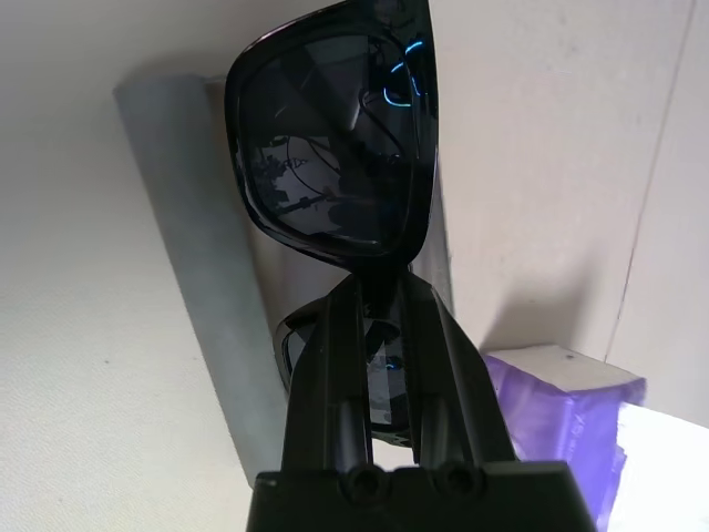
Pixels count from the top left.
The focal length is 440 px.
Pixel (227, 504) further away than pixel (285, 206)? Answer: yes
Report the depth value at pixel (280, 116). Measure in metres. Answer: The camera is 0.113 m from pixel (280, 116).
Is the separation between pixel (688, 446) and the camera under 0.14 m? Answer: no
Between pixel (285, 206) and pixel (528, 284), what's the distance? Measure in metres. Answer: roughly 0.184 m
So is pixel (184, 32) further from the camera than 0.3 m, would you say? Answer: no
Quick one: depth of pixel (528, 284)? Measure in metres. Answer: 0.254 m.
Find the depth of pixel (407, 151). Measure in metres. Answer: About 0.112 m from the camera.
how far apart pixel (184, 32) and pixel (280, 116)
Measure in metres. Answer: 0.053 m
